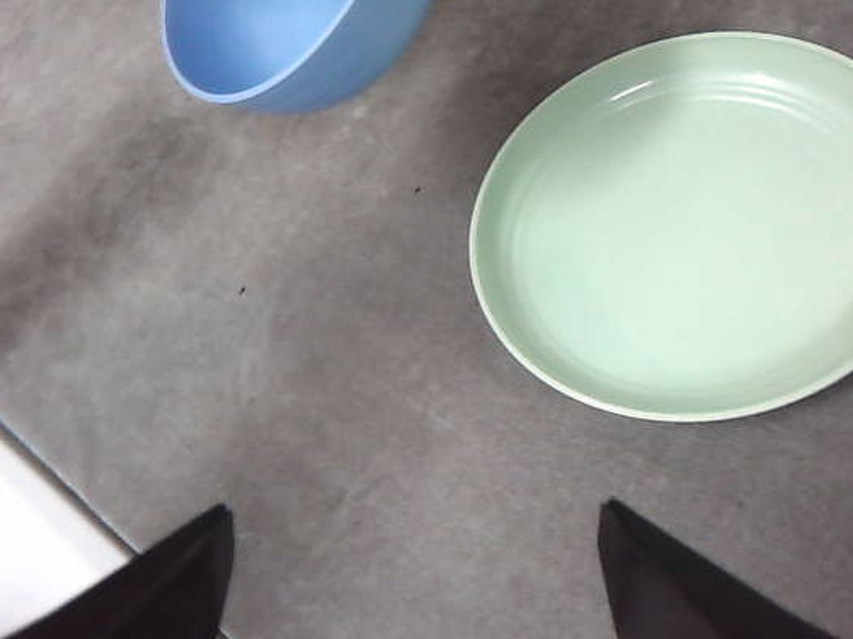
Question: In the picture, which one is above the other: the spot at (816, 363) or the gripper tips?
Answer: the spot at (816, 363)

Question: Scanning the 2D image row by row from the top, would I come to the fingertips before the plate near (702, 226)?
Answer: no

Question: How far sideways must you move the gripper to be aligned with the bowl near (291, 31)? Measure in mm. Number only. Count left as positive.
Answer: 62

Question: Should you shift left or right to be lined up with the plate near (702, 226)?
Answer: right

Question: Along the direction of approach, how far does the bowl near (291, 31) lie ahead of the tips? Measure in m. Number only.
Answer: 0.29

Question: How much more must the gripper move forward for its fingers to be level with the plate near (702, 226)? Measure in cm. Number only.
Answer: 24

